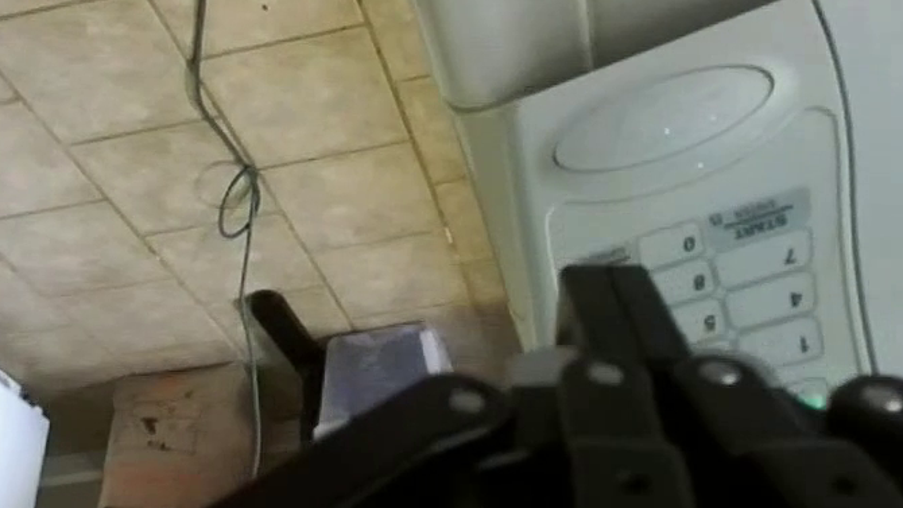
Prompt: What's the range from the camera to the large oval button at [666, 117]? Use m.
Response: 0.280 m

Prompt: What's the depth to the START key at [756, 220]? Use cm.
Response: 25.6 cm

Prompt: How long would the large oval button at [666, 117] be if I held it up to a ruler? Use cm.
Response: 6.3 cm

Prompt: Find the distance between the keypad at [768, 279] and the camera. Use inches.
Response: 9.8 in

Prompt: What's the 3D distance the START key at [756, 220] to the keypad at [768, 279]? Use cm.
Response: 1.7 cm

